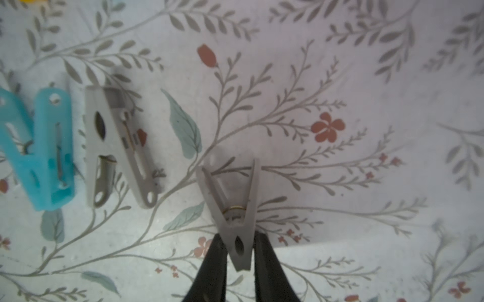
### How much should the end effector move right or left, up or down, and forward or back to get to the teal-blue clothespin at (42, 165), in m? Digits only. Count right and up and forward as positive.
(-0.092, 0.046, 0.003)

